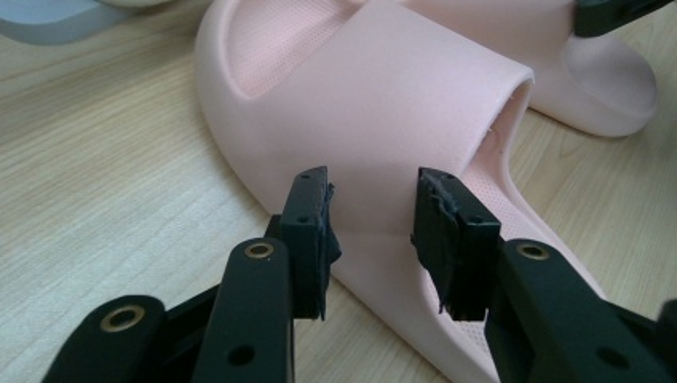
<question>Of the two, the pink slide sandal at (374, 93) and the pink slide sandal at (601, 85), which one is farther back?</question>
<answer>the pink slide sandal at (601, 85)</answer>
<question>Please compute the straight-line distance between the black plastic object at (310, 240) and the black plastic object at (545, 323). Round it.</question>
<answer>5 centimetres</answer>
